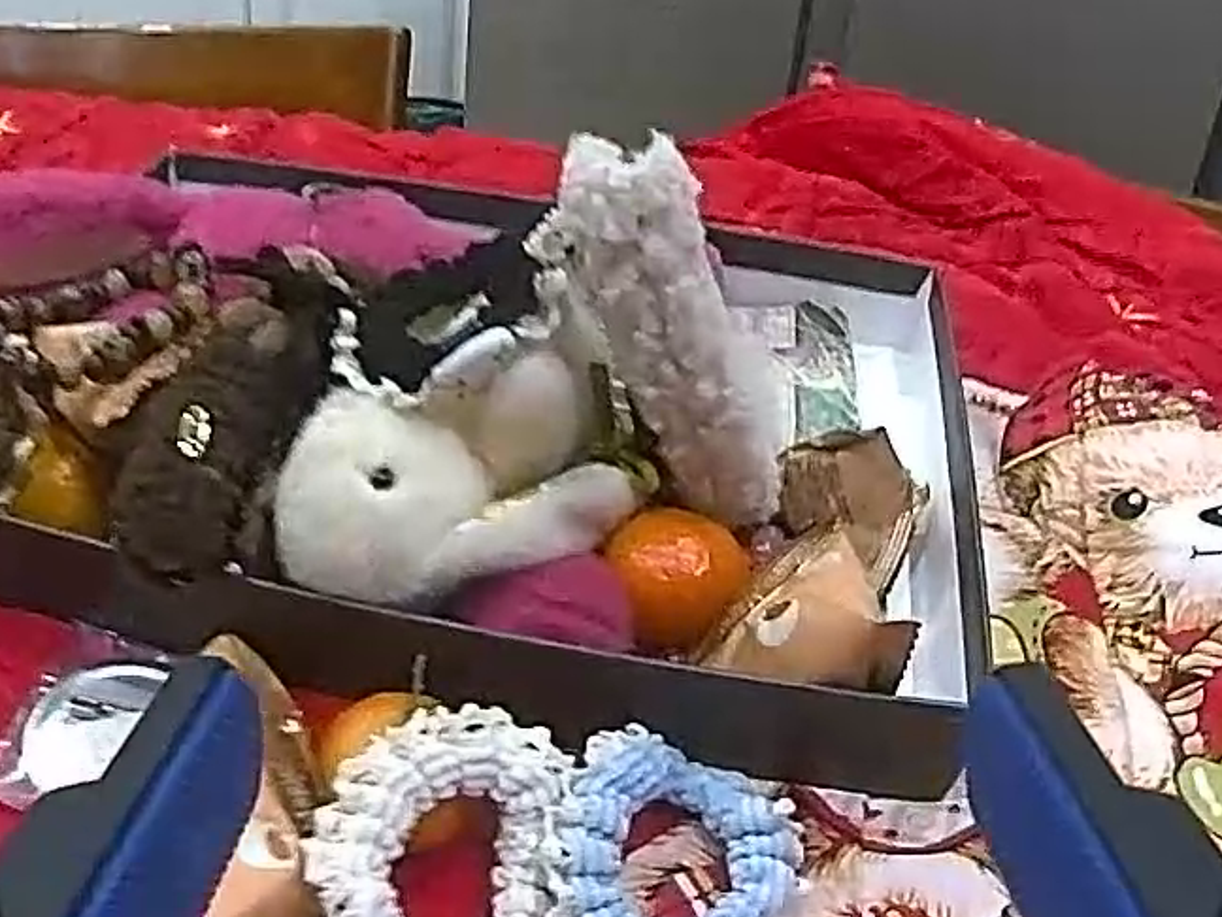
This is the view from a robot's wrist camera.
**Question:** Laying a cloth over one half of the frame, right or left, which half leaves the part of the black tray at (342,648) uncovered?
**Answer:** right

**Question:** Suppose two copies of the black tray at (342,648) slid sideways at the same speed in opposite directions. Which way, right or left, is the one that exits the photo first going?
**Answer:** left

